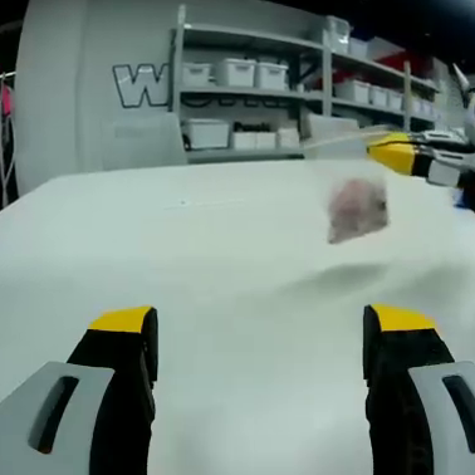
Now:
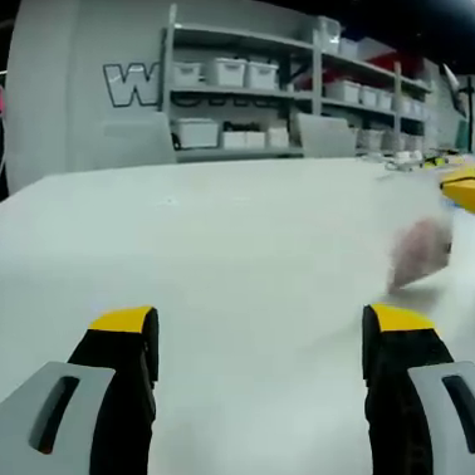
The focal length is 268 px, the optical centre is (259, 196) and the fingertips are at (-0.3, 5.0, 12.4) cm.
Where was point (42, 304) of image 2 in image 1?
[50, 309]
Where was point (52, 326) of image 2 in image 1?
[60, 331]
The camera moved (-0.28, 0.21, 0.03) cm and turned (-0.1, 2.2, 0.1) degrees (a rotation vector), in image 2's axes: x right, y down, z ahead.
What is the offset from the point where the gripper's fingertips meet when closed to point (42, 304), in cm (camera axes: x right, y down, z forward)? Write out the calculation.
Same point in image 1: (50, 309)
Lens distortion: too large to triangulate
Estimated depth ≈ 19.8 cm
Right of the camera ≈ -23.5 cm
Down from the camera ≈ 11.7 cm
From the fingertips = (right, down, depth) - fingertips = (-23.5, 11.7, 19.8) - (-0.3, 5.0, 12.4) = (-23.2, 6.7, 7.4) cm
Between the fingers? no
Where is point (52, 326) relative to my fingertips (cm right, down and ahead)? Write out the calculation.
Same point in image 1: (60, 331)
Lens distortion: too large to triangulate
Estimated depth ≈ 17.5 cm
Right of the camera ≈ -20.0 cm
Down from the camera ≈ 12.5 cm
From the fingertips = (right, down, depth) - fingertips = (-20.0, 12.5, 17.5) - (-0.3, 5.0, 12.4) = (-19.7, 7.5, 5.1) cm
Between the fingers? no
